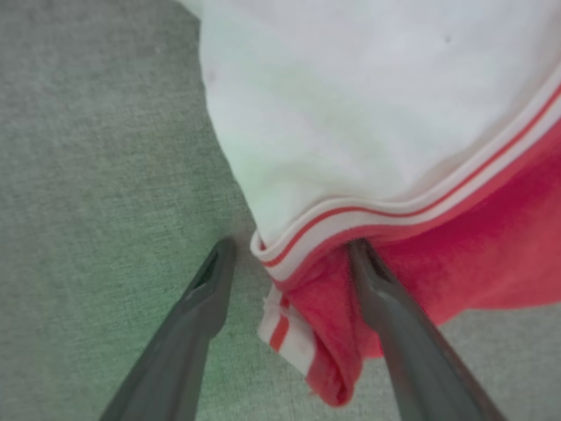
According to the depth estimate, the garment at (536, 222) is 3.9 inches from the camera.
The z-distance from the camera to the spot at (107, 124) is 3.8 inches.
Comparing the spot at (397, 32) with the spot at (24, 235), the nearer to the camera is the spot at (397, 32).
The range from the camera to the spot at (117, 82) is 3.8 inches.
